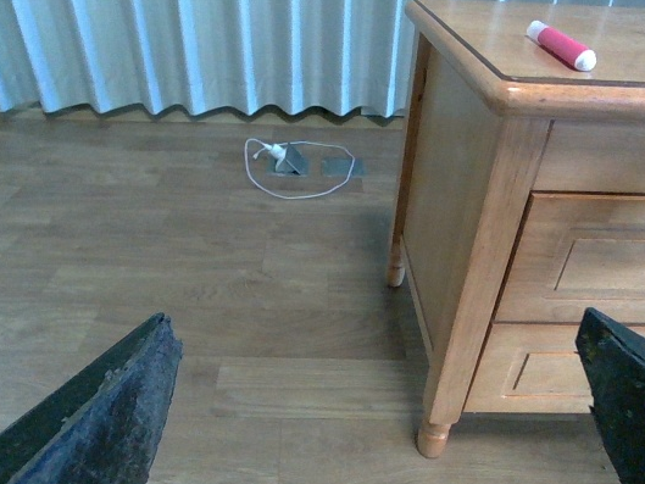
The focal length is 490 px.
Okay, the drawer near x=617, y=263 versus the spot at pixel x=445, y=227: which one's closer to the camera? drawer near x=617, y=263
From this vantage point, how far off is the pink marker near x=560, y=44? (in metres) 0.395
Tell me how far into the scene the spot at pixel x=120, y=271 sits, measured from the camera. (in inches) 37.5
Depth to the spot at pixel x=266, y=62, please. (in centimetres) 149.1
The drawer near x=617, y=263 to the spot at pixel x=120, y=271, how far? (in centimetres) 84.0
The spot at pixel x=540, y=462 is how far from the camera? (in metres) 0.647
